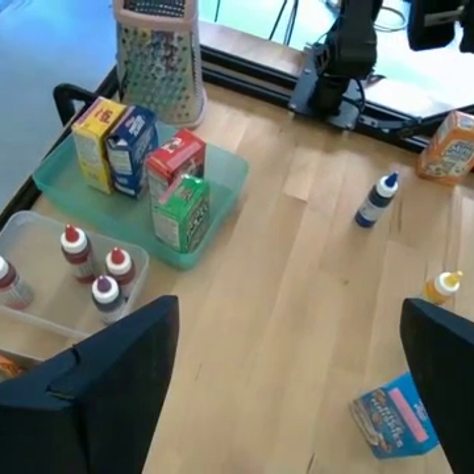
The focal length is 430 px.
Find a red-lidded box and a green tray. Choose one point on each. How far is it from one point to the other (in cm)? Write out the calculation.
Red-lidded box: at (175, 159), depth ≈ 54.3 cm
Green tray: at (115, 212), depth ≈ 63.5 cm
Gap across the image ≈ 12.2 cm
Depth gap = 63.5 - 54.3 = 9.2 cm
Straight-line distance = √(gap across the image² + depth gap²) = √(12.2² + 9.2²) = 15.3 cm
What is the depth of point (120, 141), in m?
0.546
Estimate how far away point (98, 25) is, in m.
2.126
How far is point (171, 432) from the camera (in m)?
0.502
